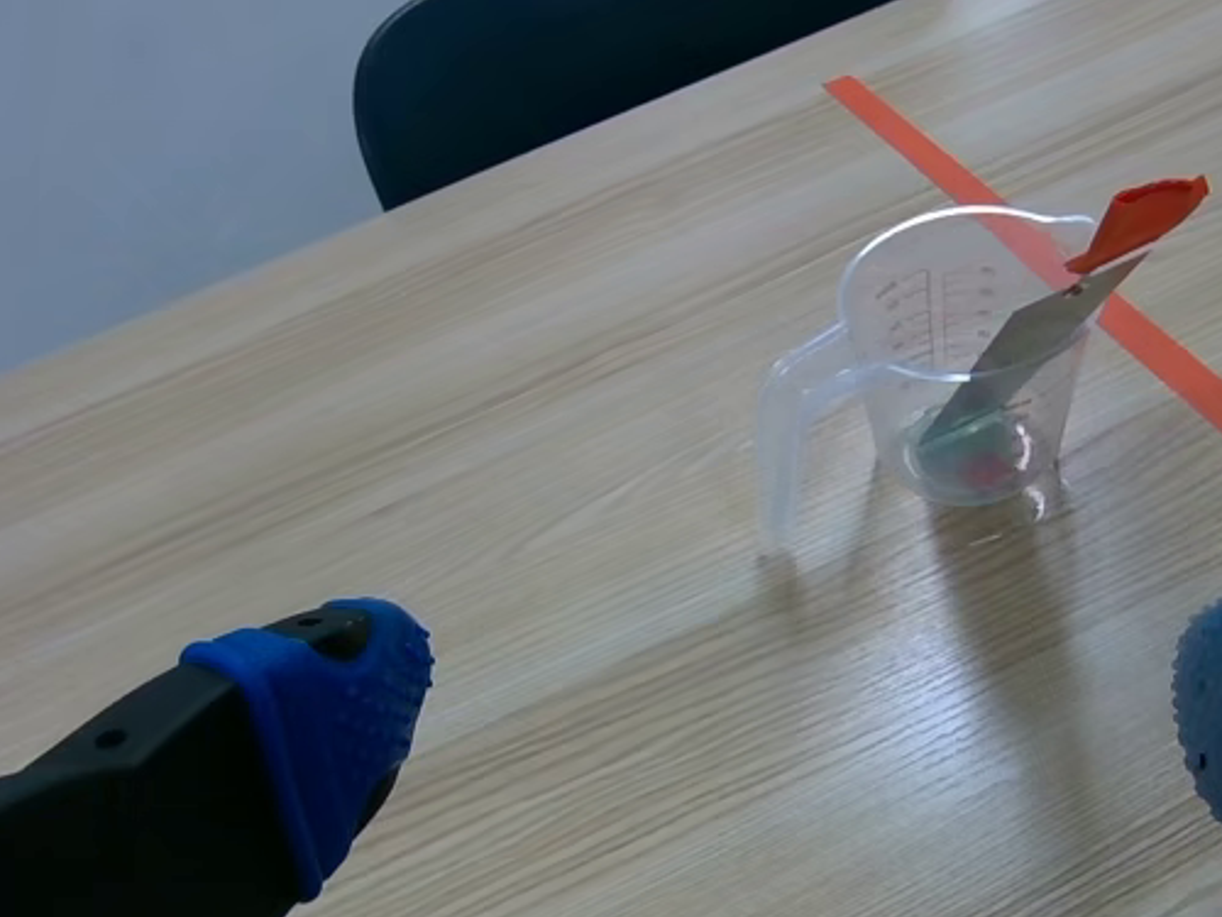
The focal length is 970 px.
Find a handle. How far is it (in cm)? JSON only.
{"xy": [812, 377], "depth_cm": 34.4}
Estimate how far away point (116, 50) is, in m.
0.72
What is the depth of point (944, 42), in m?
0.60
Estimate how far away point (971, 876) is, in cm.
31.0
